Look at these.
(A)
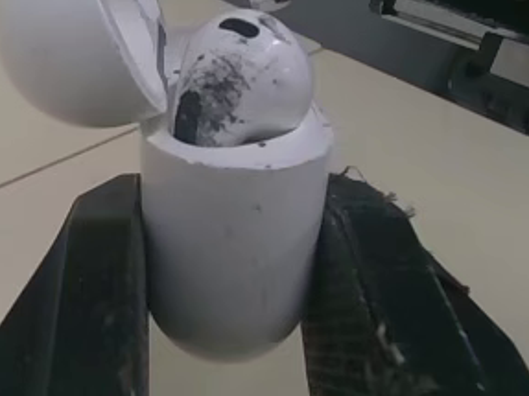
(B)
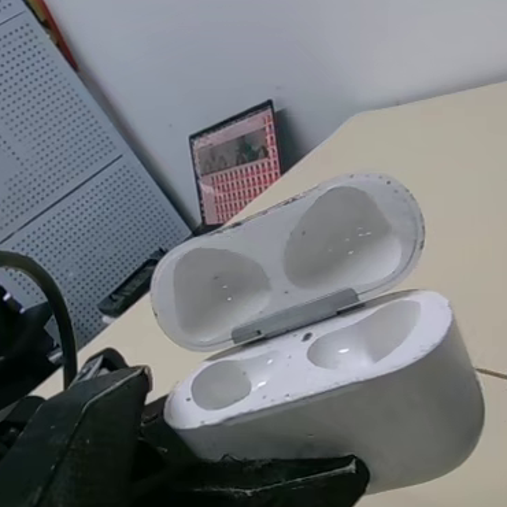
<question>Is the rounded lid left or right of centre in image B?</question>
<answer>Right.</answer>
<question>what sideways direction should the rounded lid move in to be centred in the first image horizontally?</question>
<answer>Right.</answer>
